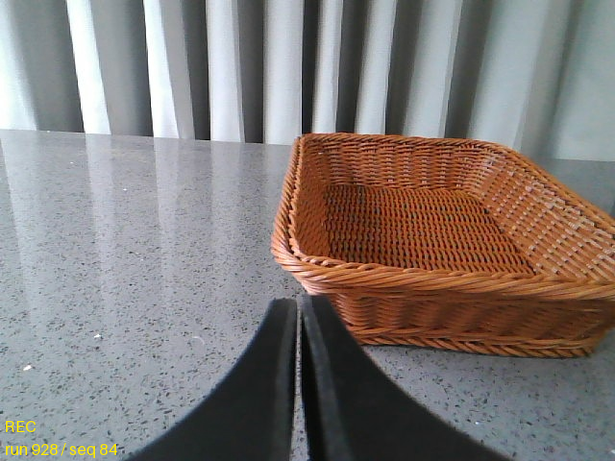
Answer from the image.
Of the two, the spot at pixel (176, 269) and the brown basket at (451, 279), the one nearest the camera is the brown basket at (451, 279).
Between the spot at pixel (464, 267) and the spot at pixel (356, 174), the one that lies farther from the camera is the spot at pixel (356, 174).
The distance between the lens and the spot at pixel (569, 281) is 27cm.
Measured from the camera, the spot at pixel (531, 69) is 71cm away.
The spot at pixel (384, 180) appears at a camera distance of 55cm.
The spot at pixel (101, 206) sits 51cm from the camera.
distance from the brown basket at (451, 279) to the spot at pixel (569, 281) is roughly 7cm
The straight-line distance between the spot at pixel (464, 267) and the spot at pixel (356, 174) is 19cm.
